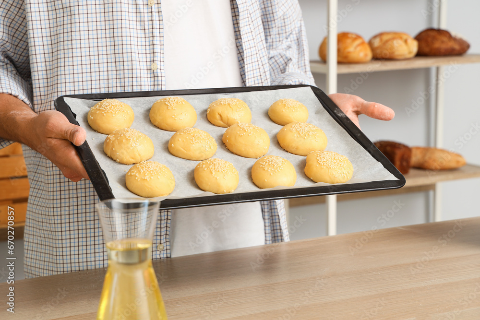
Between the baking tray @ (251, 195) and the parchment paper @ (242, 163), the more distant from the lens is the parchment paper.
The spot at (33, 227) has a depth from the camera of 94.5cm.
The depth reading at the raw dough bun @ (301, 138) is 89.4cm.
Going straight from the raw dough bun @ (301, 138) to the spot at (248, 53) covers 17.9cm.
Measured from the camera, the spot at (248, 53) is 98.5cm away.
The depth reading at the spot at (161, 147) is 90.1cm.
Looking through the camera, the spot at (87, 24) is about 91.0cm away.
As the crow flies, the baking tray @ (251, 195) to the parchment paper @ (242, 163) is 14.6cm.
